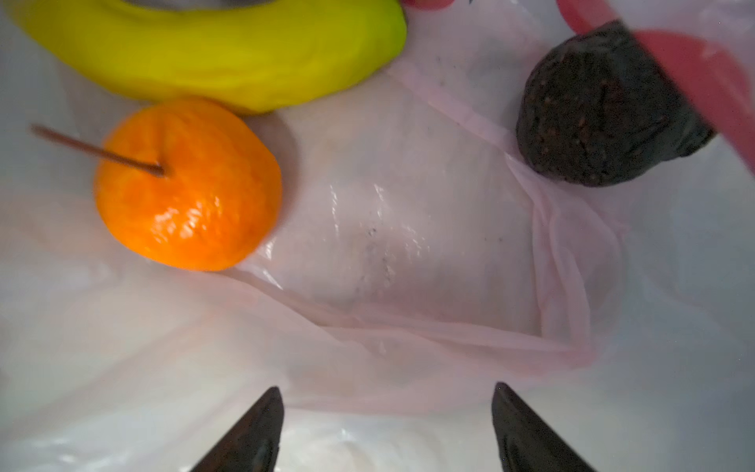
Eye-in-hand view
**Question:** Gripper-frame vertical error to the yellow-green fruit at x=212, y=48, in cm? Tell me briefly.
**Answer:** Move 10.4 cm up.

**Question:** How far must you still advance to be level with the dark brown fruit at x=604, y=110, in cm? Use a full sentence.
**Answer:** Projected onto the approach axis, the distance from the fingertips to the dark brown fruit at x=604, y=110 comes to 4.2 cm.

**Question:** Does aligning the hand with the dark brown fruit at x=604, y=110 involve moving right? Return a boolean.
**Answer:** True

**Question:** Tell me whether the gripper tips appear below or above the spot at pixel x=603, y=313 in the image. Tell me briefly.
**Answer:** In the image, the gripper tips are below the spot at pixel x=603, y=313.

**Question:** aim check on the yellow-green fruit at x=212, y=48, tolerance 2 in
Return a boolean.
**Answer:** False

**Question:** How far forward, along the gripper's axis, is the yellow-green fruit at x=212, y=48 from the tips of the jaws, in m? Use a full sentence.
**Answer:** The forward distance from the fingertips along the approach axis to the yellow-green fruit at x=212, y=48 is 0.056 m.

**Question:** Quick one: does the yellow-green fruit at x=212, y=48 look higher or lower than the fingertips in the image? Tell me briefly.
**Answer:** In the image, the yellow-green fruit at x=212, y=48 appears higher than the fingertips.

